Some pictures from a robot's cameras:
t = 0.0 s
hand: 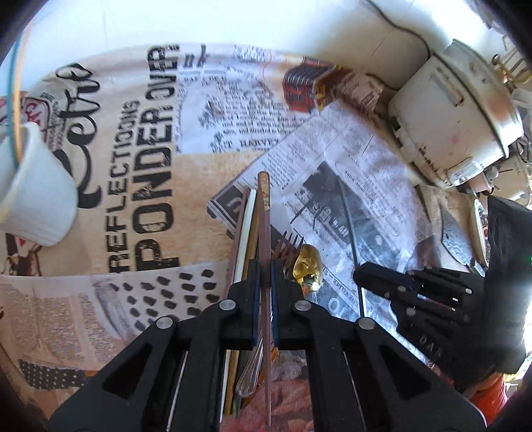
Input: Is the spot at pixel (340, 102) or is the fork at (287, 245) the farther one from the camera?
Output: The spot at pixel (340, 102)
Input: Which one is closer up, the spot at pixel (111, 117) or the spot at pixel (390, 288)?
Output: The spot at pixel (390, 288)
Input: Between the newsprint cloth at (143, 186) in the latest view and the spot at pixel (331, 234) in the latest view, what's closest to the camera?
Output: The newsprint cloth at (143, 186) in the latest view
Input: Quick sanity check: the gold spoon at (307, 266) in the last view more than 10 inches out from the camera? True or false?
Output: False
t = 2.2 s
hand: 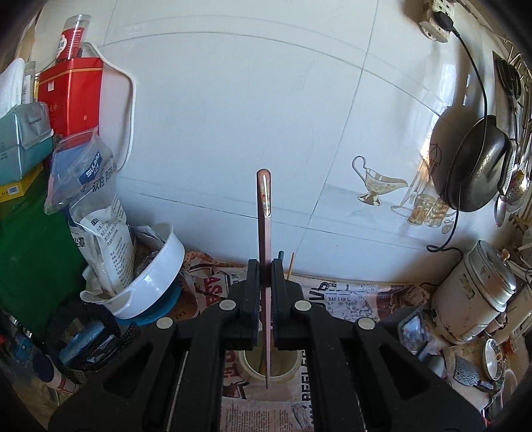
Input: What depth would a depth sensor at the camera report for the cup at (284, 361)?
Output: 9.8 inches
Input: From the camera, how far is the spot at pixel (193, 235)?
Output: 15.6 inches
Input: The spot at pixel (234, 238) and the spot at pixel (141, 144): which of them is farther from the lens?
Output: The spot at pixel (234, 238)
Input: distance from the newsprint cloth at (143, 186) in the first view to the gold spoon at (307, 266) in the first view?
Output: 7.0 inches
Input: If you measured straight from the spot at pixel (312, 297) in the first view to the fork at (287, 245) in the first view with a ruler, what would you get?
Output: 2.2 inches
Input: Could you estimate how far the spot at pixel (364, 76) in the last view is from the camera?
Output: 8.9 inches
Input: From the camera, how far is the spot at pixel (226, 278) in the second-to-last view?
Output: 6.6 inches
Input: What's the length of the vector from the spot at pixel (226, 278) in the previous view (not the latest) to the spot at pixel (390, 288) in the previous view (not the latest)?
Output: 5.3 inches
